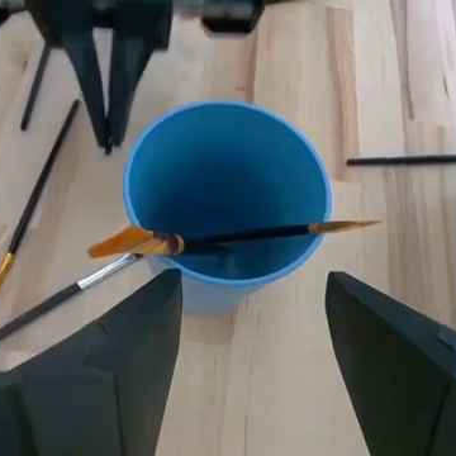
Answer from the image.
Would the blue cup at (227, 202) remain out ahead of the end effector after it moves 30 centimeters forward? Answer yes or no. No
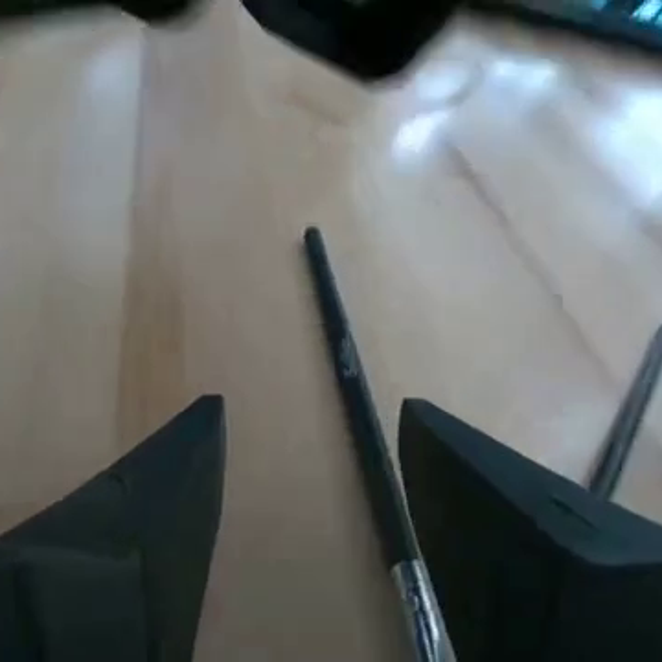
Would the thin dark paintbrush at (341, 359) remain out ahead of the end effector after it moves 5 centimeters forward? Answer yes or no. No
